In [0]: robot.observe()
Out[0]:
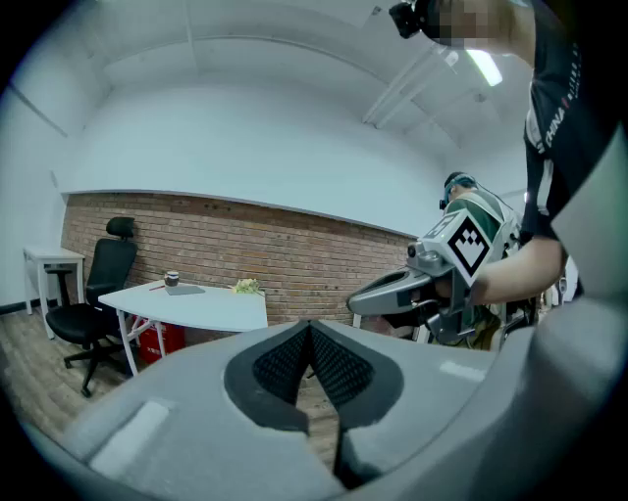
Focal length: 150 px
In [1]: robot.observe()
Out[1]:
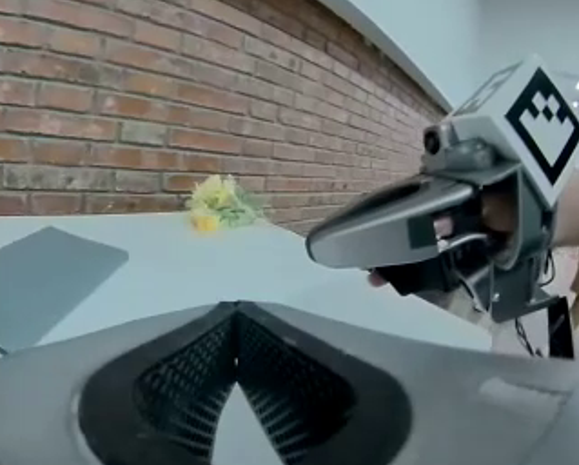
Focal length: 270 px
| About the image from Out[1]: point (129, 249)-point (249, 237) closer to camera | point (129, 249) |
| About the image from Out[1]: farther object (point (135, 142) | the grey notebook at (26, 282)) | point (135, 142) |
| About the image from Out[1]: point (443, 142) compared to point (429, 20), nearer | point (443, 142) |
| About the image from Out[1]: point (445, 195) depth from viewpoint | 16.0 cm |
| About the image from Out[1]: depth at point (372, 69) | 112.9 cm |
